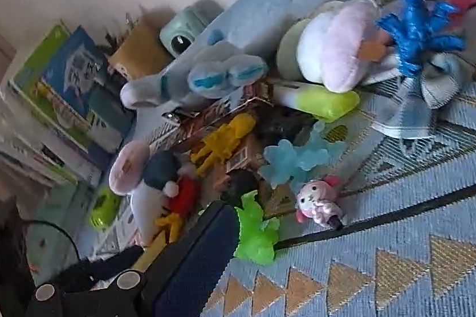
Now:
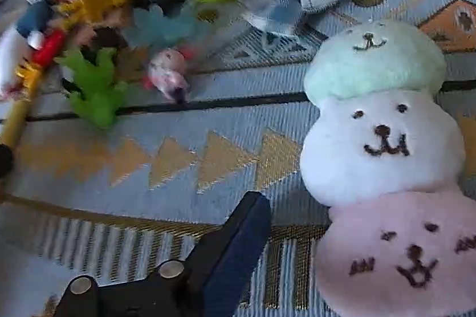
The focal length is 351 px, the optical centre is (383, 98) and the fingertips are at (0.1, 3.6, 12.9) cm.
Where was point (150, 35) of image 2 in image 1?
[286, 169]
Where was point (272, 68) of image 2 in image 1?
[419, 173]
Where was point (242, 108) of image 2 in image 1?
[402, 221]
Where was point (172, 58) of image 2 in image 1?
[318, 189]
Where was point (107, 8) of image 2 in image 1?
[233, 144]
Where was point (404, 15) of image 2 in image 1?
out of view
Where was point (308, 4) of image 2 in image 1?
[433, 100]
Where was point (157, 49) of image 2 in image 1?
[299, 182]
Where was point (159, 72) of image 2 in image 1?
[309, 205]
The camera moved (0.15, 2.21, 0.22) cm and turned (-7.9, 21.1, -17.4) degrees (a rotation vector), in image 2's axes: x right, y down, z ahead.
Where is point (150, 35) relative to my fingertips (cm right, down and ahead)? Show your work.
In image 1: (286, 169)
Lens distortion: too large to triangulate
Depth ≈ 15.8 cm
Right of the camera ≈ -12.7 cm
Down from the camera ≈ -3.5 cm
Offset = (right, down, depth) − fingertips = (-12.7, -3.5, 15.8) − (0.1, 3.6, 12.9) = (-12.8, -7.1, 2.9) cm
Between the fingers? no
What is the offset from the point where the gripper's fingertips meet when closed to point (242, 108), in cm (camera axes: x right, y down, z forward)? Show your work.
In image 1: (402, 221)
Lens distortion: too large to triangulate
Depth ≈ 14.6 cm
Right of the camera ≈ -6.2 cm
Down from the camera ≈ 0.4 cm
Offset = (right, down, depth) − fingertips = (-6.2, 0.4, 14.6) − (0.1, 3.6, 12.9) = (-6.3, -3.2, 1.7) cm
Between the fingers? no
